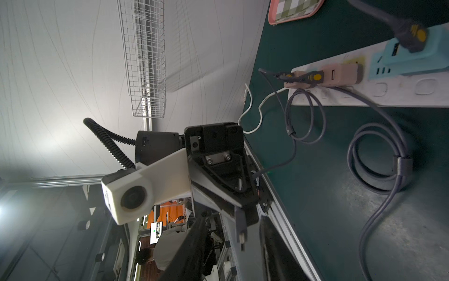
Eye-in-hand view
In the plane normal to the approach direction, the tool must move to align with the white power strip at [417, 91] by 21.3 cm right and 5.1 cm up.
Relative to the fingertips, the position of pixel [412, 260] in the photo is lower.
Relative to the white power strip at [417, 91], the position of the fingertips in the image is lower.
